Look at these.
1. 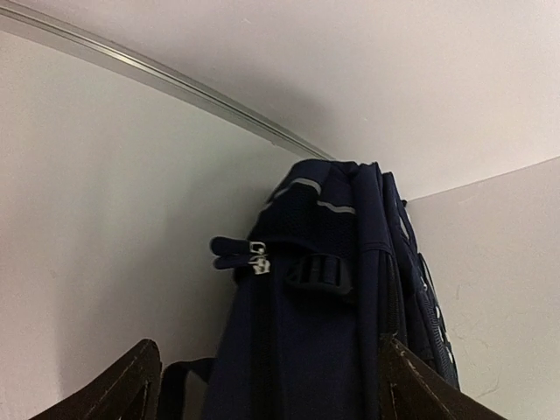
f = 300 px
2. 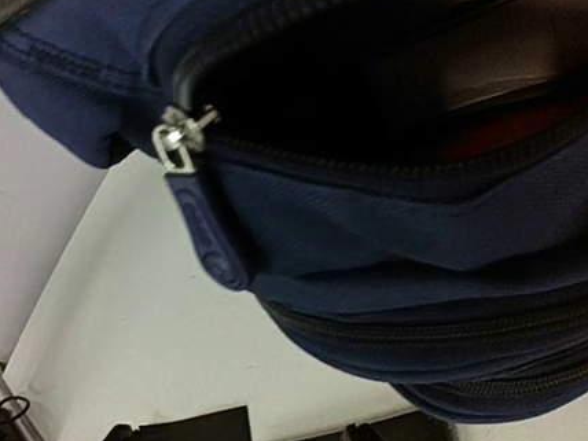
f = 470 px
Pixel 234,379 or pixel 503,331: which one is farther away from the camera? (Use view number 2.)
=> That would be pixel 234,379.
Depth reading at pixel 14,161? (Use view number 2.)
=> Looks like 0.522 m.
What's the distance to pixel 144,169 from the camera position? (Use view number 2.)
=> 0.569 m or so.
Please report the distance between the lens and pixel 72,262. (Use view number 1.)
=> Depth: 0.167 m.
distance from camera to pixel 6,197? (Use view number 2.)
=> 0.524 m or so.
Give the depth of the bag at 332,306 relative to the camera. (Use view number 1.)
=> I'd say 0.170 m.
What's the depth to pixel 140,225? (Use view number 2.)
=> 0.525 m.
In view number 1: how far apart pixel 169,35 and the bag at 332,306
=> Somewhere around 0.282 m.
